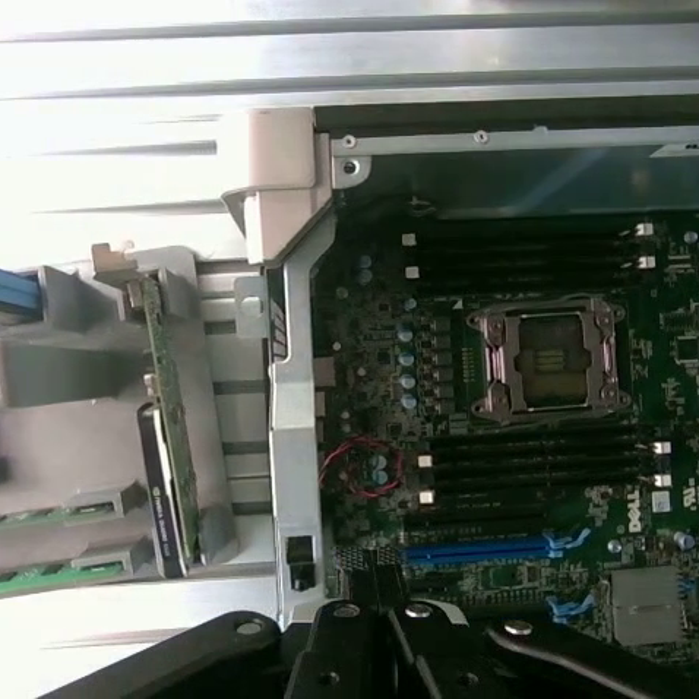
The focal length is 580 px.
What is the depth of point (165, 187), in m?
0.379
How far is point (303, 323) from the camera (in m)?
0.226
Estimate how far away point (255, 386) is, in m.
0.376
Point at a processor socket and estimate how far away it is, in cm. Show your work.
Position in the image: (552, 369)
Edges: (485, 365), (615, 355)
Size in the image = √((615 - 485)² + (365 - 355)²) = 130 px
Actual size ≈ 8.3 cm
Distance from the camera = focal length · actual size / size in the image = 580 · 8.3 / 130 = 37.0 cm
